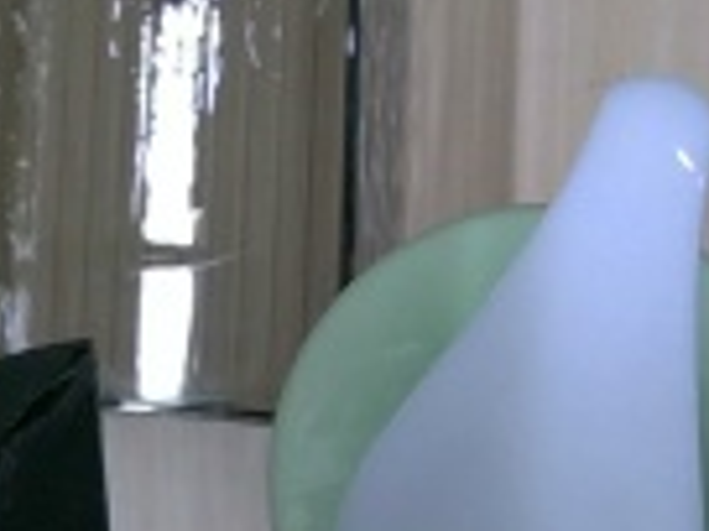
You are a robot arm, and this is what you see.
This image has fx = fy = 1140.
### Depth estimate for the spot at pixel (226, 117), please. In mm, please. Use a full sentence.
The camera is separated from the spot at pixel (226, 117) by 360mm.

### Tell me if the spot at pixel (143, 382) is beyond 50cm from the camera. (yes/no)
No.

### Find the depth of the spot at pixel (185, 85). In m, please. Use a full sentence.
Along the camera's viewing axis, the spot at pixel (185, 85) is 0.363m out.

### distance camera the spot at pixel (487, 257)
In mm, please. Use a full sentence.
The distance between the lens and the spot at pixel (487, 257) is 158mm.

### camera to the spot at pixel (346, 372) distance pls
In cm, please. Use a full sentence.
The spot at pixel (346, 372) is at a depth of 16.1cm.

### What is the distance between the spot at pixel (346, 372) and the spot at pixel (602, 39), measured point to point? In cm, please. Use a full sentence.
The spot at pixel (602, 39) lies at a distance from the spot at pixel (346, 372) of about 21.1cm.

